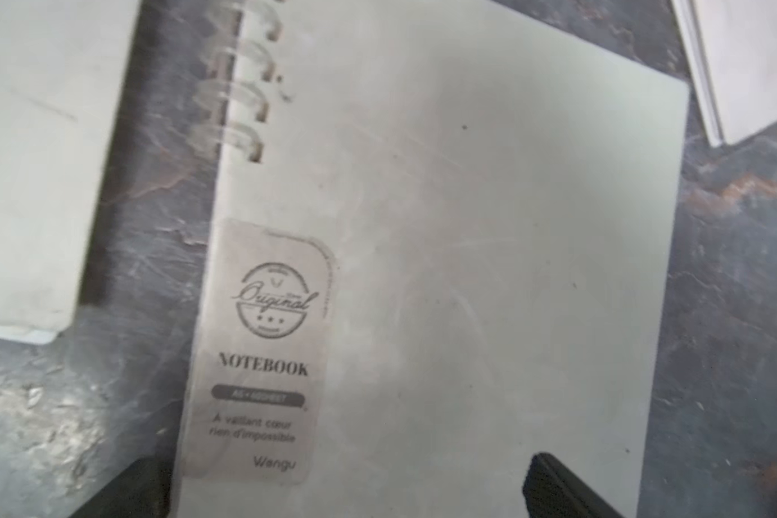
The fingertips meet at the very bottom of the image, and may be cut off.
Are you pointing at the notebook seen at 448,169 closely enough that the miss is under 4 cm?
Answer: No.
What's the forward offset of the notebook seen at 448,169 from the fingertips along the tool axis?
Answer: 6 cm.
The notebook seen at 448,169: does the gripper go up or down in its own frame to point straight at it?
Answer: Up.
